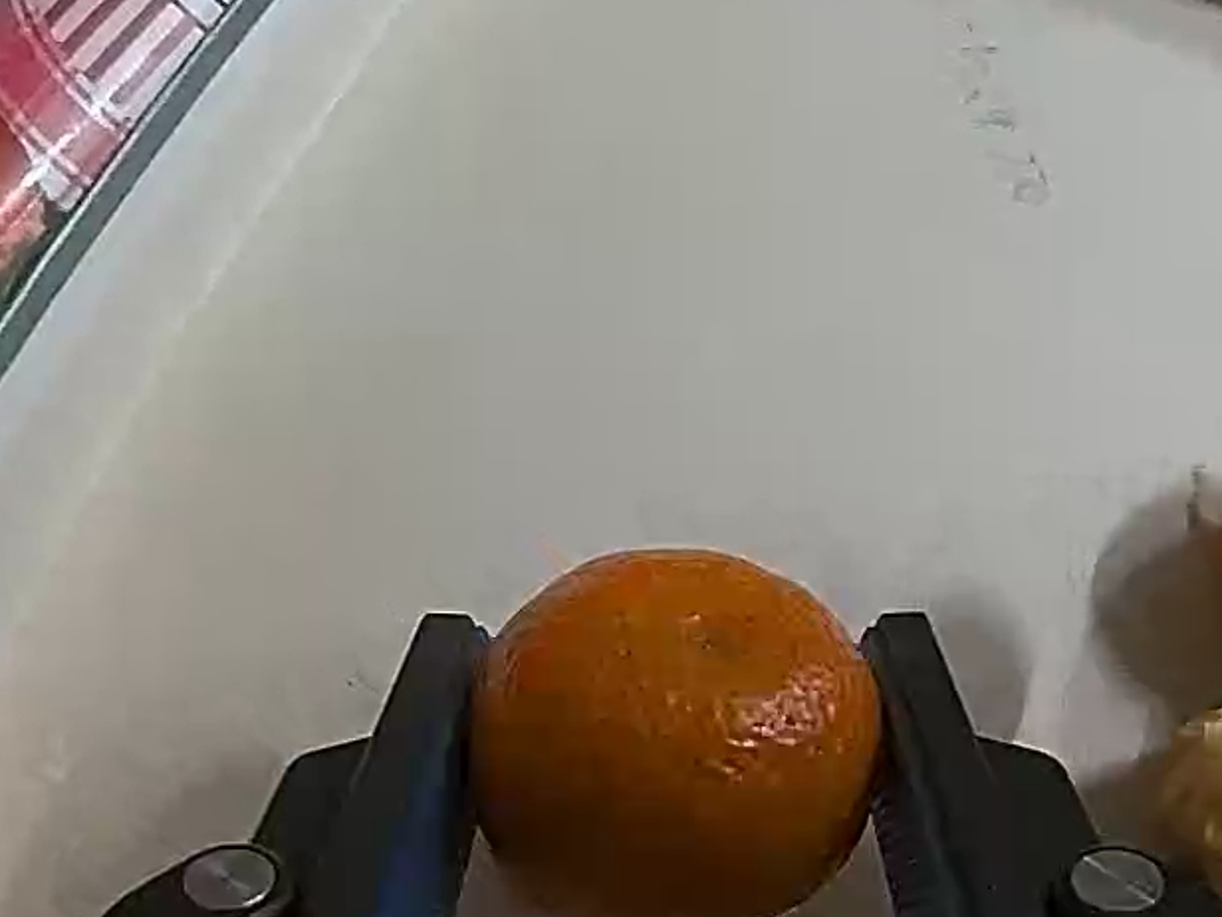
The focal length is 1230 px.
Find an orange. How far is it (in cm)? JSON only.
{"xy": [679, 727], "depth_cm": 9.4}
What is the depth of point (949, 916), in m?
0.08
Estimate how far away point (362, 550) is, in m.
0.16
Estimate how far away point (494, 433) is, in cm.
17.4
